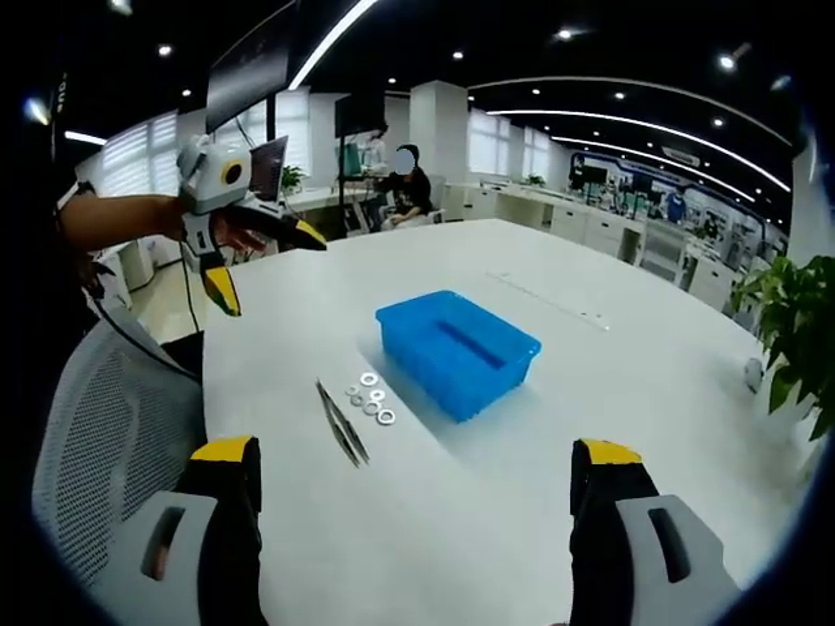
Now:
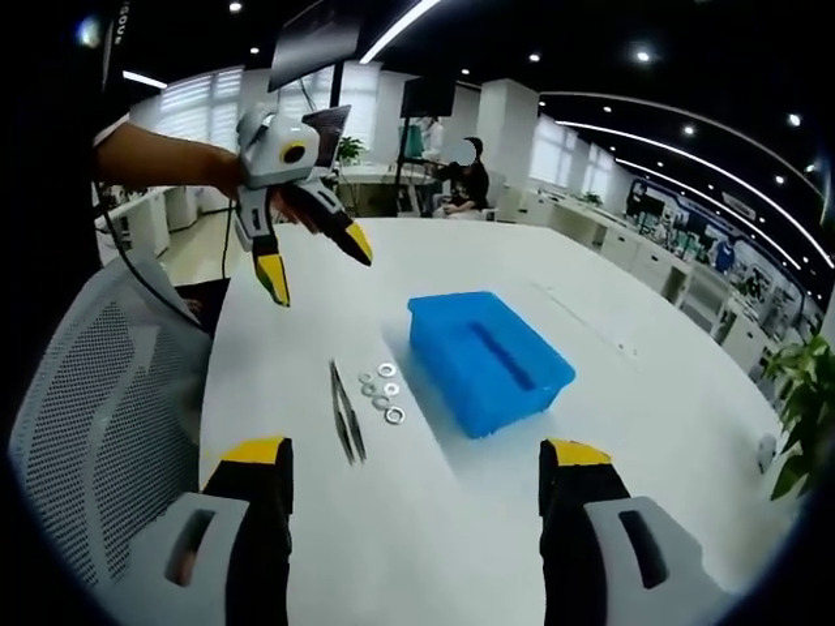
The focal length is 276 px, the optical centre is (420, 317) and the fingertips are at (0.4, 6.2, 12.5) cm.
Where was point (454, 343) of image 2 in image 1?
[425, 343]
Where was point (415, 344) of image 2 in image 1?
[389, 351]
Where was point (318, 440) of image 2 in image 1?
[323, 453]
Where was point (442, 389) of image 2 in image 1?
[423, 385]
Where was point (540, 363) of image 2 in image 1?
[508, 343]
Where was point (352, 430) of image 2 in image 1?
[351, 438]
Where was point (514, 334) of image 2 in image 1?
[479, 323]
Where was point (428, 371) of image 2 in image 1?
[406, 371]
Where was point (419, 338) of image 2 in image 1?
[391, 344]
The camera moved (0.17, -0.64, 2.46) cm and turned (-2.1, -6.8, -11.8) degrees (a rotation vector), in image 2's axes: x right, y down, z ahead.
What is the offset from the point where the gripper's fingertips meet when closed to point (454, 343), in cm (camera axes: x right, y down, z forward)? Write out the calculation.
Match in image 1: (425, 343)
Lens distortion: small
Corrected for the turn = (425, 343) rotated by (2.1, 6.8, 11.8) degrees = (453, 337)
Parallax in y = 337 - 343 = -6 px, too small to triangulate
Depth ≈ 33.7 cm
Right of the camera = (x - centre x) * depth / focal length = (454 - 420) * 33.7 / 276 = 4.2 cm
Down from the camera = (y - centre y) * depth / focal length = (343 - 317) * 33.7 / 276 = 3.2 cm
From the fingertips = (right, down, depth) - fingertips = (4.2, 3.2, 33.7) - (0.4, 6.2, 12.5) = (3.8, -3.0, 21.2) cm
If I closed now, would that point be between the fingertips? no
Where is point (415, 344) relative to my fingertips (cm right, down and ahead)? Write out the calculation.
Match in image 1: (389, 351)
Lens distortion: small
Corrected for the turn = (389, 351) rotated by (2.1, 6.8, 11.8) degrees = (417, 337)
Parallax in y = 337 - 344 = -7 px, too small to triangulate
Depth ≈ 31.9 cm
Right of the camera = (x - centre x) * depth / focal length = (415 - 420) * 31.9 / 276 = -0.6 cm
Down from the camera = (y - centre y) * depth / focal length = (344 - 317) * 31.9 / 276 = 3.1 cm
From the fingertips = (right, down, depth) - fingertips = (-0.6, 3.1, 31.9) - (0.4, 6.2, 12.5) = (-1.0, -3.1, 19.4) cm
If I closed now, would that point be between the fingertips? no
